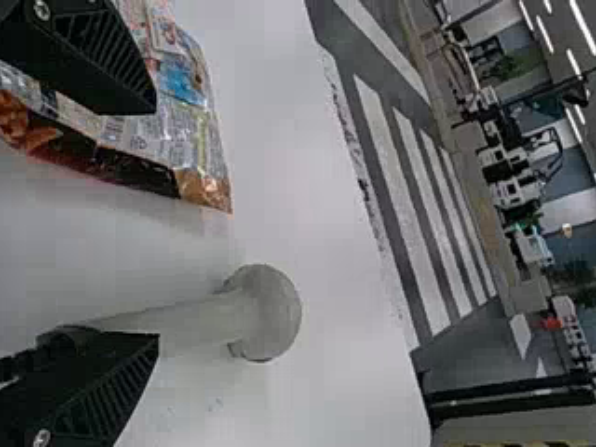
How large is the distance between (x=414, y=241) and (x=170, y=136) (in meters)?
3.207

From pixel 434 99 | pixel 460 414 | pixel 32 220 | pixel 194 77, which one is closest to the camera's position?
pixel 32 220

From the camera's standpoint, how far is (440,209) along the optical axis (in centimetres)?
451.9

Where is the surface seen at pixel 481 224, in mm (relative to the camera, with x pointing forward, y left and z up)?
(6420, -2954, -16)

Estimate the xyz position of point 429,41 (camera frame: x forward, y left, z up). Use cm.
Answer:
(682.4, -225.0, 311.2)

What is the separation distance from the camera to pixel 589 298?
11791 mm

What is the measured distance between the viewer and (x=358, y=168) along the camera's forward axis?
2.801 m

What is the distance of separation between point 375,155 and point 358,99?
52.3 centimetres

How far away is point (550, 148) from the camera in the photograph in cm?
1208.8

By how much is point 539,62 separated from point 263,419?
1577.7 centimetres

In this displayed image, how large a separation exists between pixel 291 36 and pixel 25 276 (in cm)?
53.3

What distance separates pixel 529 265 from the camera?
839.7cm

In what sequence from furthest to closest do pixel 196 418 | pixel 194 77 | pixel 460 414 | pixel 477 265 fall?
pixel 477 265, pixel 460 414, pixel 194 77, pixel 196 418

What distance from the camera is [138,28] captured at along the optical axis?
312 mm

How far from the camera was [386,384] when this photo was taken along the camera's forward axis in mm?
505

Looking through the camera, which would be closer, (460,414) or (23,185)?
(23,185)

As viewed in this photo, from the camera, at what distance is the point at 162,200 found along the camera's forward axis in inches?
12.24

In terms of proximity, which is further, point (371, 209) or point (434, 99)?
point (434, 99)

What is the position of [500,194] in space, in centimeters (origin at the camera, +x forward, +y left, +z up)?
(838.1, -425.7, 60.8)

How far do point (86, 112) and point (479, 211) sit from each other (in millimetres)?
7038

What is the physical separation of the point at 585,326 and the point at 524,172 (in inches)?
250.44

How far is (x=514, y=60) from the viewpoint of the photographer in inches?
521.36

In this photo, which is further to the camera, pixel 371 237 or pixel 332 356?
pixel 371 237
